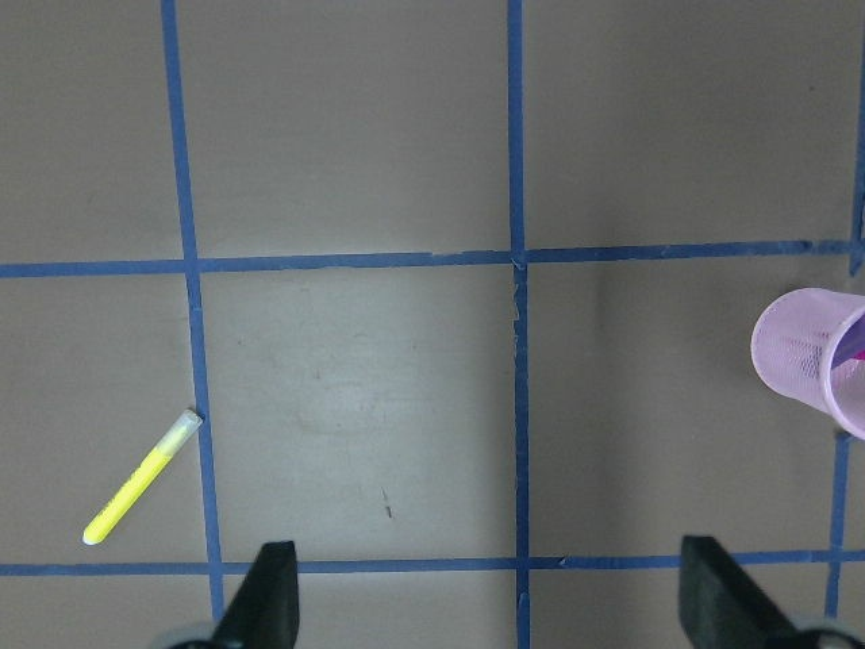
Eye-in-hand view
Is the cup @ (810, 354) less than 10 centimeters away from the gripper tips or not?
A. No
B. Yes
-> A. No
